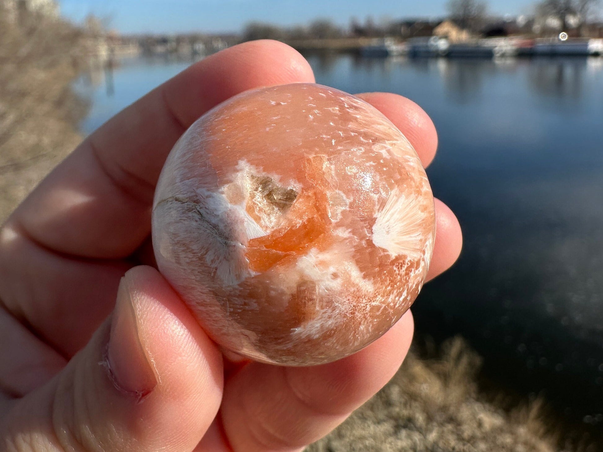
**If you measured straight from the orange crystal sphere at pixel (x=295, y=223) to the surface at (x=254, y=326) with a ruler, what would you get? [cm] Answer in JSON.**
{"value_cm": 1.9}

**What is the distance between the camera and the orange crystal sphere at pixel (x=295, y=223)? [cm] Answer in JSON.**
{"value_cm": 10.2}

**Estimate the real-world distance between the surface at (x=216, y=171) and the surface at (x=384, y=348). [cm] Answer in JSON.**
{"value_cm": 6.1}

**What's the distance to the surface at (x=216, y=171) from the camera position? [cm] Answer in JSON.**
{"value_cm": 10.5}

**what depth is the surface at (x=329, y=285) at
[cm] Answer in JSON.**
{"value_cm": 10.2}

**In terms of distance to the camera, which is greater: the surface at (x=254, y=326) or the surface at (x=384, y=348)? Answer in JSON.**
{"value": "surface at (x=384, y=348)"}

